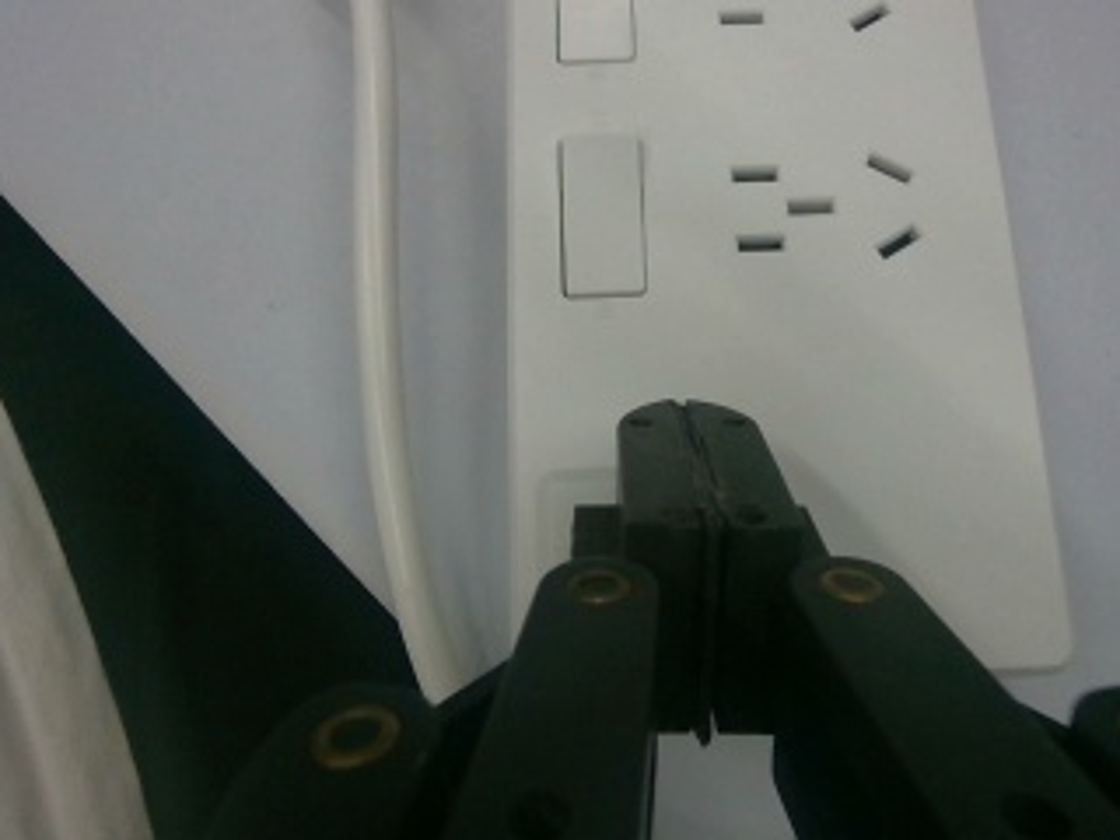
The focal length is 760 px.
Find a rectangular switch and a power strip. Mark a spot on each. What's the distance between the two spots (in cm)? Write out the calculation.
Rectangular switch: pixel (603, 218), depth: about 12.9 cm
Power strip: pixel (785, 351), depth: about 12.4 cm
Gap across the image: about 3.8 cm
Depth gap = 12.9 - 12.4 = 0.5 cm
Straight-line distance = sqrt(gap across the image^2 + depth gap^2) = sqrt(3.8^2 + 0.5^2) = 3.8 cm
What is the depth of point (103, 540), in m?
0.143
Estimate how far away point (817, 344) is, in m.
0.124
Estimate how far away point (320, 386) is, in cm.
14.9
